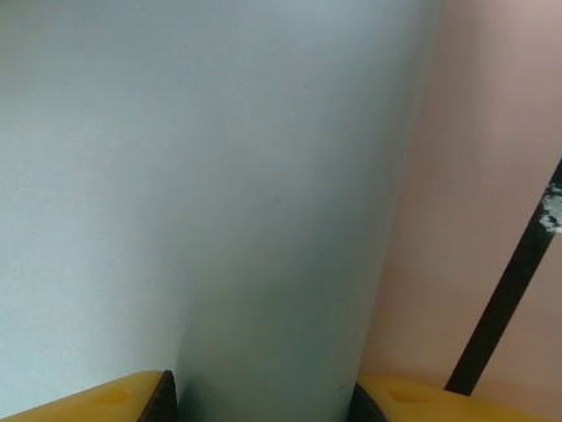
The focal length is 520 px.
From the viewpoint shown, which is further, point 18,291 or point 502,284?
point 18,291

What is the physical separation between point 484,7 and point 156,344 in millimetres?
80

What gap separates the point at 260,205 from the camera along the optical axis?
86 millimetres

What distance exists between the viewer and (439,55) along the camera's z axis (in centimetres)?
7.8

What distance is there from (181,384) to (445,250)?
0.054 meters

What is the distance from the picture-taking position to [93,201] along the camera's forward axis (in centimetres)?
9.7

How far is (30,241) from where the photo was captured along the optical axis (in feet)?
0.338

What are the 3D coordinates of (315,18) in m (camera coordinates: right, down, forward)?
(0.005, -0.029, 0.078)

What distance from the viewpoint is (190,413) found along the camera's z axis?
0.096m

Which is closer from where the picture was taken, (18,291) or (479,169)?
(479,169)

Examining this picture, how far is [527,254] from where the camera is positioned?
8.0cm

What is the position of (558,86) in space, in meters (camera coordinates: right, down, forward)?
(0.039, -0.018, 0.075)

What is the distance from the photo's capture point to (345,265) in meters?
0.084

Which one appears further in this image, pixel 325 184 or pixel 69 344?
pixel 69 344

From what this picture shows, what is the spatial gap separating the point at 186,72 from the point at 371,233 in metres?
0.041

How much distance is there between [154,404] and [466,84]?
0.069 meters

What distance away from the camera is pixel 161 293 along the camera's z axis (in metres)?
0.095

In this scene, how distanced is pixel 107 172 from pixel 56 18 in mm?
30

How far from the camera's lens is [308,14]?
7.9 cm

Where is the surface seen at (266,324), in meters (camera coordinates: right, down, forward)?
(-0.003, 0.019, 0.088)

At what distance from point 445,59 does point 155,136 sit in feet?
0.163
